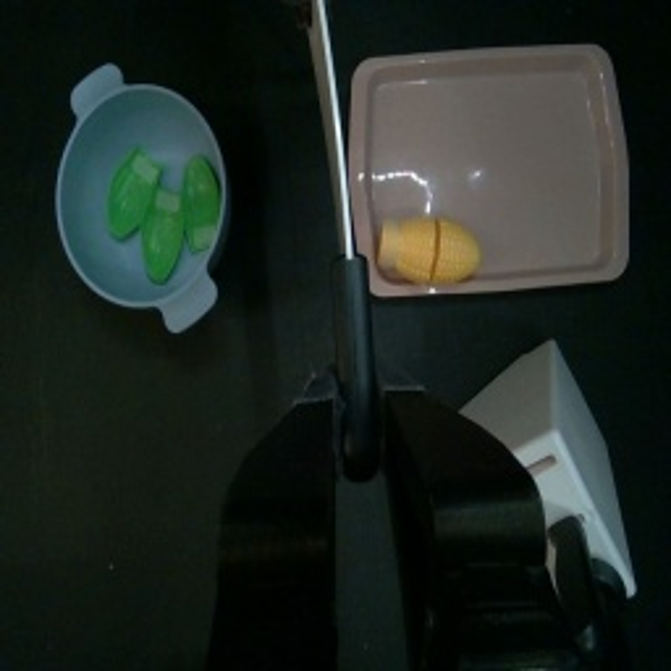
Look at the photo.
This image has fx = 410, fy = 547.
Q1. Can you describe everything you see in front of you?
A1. I'm holding a knife with a black handle in my gripper over a dark surface. To the left is a pale bluish bowl with green toy vegetable pieces in it, and to the right is a pinkish tray with a yellow toy corn cob. A white block with a slot in it sits at the lower right, partly hidden by my gripper.

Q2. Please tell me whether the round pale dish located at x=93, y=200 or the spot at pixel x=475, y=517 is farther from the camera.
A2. The round pale dish located at x=93, y=200

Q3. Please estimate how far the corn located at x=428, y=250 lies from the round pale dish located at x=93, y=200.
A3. 28.4 centimetres

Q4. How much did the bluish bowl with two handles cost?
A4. I can't tell what the bowl cost just by looking at it.

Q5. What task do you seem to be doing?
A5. Handling a knife, perhaps to cut toy vegetables.

